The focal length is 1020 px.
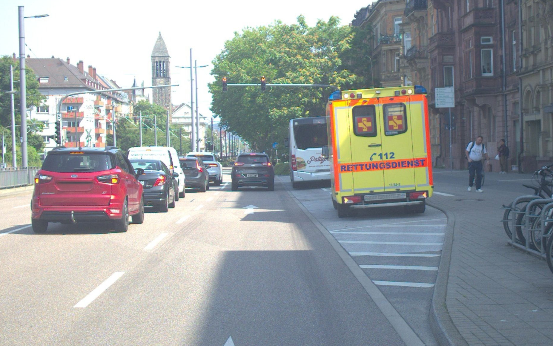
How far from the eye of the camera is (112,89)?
60021 mm

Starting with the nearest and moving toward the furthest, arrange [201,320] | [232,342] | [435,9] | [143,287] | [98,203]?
[232,342]
[201,320]
[143,287]
[98,203]
[435,9]

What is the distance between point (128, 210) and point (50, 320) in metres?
9.36

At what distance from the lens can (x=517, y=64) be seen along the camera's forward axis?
52517 mm

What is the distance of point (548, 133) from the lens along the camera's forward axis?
45153mm

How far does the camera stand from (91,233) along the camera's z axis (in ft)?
62.2

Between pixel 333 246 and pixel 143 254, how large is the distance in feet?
10.3

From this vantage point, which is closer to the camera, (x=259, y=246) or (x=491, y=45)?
(x=259, y=246)

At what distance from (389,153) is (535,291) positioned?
11.8 metres

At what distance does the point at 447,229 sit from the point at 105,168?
20.5ft

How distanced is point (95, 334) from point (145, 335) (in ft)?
1.45

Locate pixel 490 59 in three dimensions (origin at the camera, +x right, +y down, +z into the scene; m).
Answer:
(11.32, -5.97, 54.04)

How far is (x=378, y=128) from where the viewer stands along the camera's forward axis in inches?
858

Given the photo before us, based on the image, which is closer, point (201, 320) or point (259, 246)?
point (201, 320)

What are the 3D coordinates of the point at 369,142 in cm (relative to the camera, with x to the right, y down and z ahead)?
(198, -63, 2180)

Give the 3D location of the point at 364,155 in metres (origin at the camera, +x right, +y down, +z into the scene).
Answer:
(1.88, -0.37, 21.80)

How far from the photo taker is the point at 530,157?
49619mm

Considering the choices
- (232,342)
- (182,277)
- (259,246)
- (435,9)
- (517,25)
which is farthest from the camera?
(435,9)

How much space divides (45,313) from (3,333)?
36.5 inches

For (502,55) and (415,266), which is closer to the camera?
(415,266)

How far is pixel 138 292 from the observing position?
11.1 m

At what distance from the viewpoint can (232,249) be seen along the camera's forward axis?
52.2 feet

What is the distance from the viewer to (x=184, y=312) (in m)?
9.72
